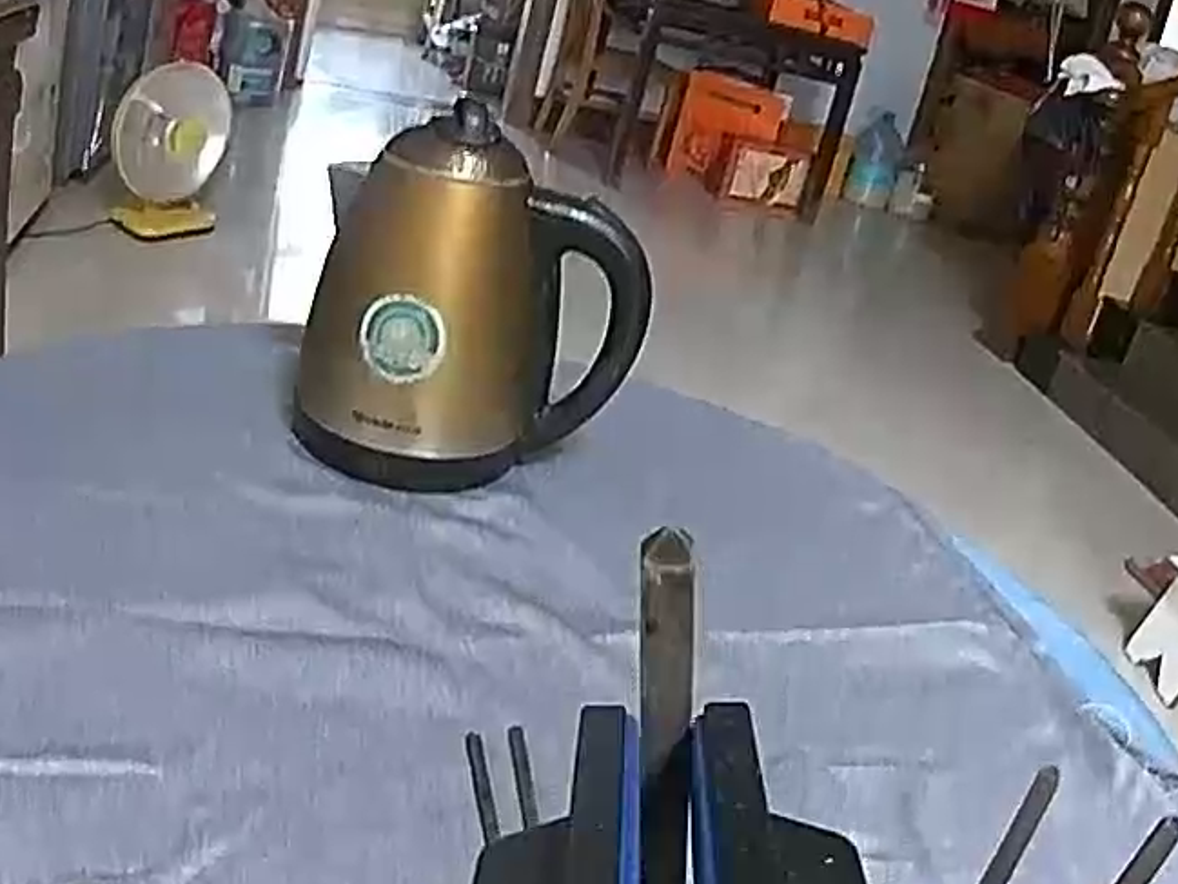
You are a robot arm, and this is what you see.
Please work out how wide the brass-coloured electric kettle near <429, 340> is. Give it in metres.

0.202 metres

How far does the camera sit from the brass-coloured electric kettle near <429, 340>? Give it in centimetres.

64.9 centimetres

